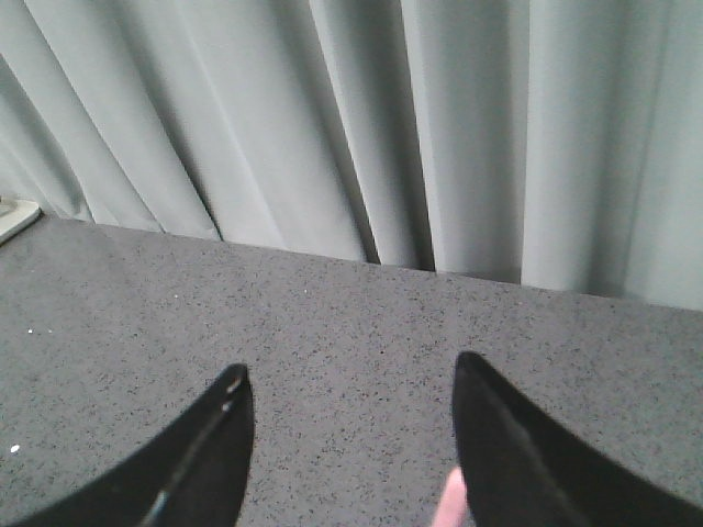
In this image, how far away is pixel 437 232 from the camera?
52.4 cm

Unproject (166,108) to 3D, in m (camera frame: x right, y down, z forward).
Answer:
(-0.191, -0.150, 0.574)

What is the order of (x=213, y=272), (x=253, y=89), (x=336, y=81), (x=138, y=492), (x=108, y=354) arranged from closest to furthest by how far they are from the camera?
(x=138, y=492), (x=336, y=81), (x=253, y=89), (x=108, y=354), (x=213, y=272)

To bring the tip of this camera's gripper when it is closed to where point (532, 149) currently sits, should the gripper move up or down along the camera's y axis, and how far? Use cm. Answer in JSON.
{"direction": "up", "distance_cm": 11.0}

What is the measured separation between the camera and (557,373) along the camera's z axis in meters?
0.415

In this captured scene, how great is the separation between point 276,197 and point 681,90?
1.185ft

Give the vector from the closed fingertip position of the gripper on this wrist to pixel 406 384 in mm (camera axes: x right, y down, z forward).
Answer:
(45, 76, 319)

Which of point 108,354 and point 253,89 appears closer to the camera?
point 253,89

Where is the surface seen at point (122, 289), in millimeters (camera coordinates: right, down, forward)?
(-259, 44, 624)

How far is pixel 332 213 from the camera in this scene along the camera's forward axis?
0.555 metres

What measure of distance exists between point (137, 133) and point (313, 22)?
0.244m

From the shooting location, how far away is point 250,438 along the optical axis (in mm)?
108

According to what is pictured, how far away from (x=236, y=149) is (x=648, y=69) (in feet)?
1.201

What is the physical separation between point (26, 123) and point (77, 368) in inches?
13.72

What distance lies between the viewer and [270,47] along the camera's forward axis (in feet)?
1.495

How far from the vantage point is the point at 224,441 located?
90mm

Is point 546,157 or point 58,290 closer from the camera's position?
point 546,157

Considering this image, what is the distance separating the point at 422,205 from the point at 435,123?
107 millimetres

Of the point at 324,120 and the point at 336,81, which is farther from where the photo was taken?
the point at 324,120

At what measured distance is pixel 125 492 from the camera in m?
0.068

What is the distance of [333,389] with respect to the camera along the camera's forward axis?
447 mm

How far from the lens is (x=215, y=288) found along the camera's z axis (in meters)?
0.591

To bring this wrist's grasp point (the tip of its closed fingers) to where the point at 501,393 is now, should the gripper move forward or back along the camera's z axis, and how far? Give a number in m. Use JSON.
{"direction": "back", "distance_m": 0.023}

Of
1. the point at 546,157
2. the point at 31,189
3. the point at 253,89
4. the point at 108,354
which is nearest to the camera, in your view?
the point at 546,157

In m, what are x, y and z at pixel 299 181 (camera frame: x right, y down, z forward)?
(-0.048, -0.068, 0.534)

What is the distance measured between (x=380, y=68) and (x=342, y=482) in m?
0.324

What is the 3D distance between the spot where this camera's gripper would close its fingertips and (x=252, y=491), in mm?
313
